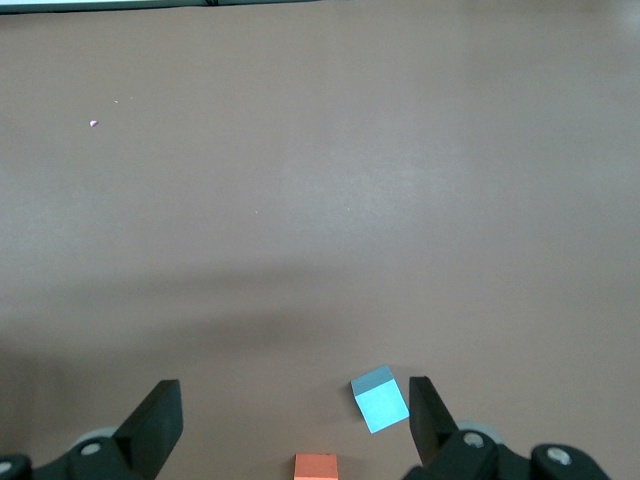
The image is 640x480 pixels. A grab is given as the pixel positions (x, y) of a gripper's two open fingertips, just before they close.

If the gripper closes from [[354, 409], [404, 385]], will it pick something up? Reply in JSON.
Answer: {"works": true}

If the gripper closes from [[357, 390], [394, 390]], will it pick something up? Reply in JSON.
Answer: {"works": false, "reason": "too_narrow"}

